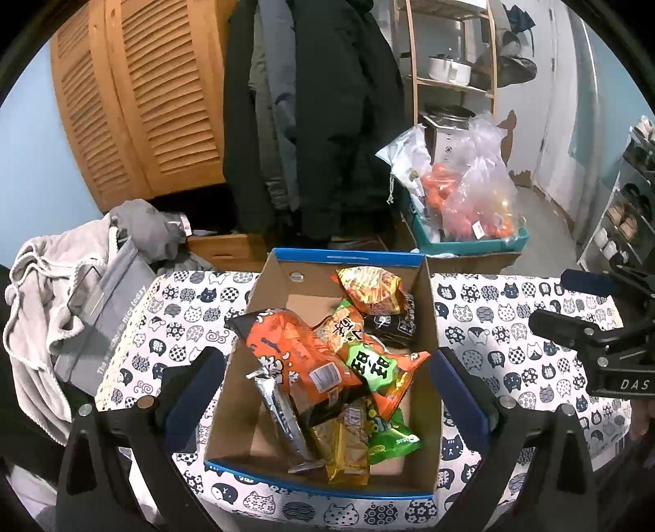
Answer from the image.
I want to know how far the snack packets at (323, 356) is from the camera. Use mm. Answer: 236 mm
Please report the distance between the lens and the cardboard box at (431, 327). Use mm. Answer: 273 mm
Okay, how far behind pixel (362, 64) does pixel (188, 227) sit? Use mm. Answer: 435 mm
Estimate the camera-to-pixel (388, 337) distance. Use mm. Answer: 314 mm
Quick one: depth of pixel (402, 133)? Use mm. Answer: 544 mm
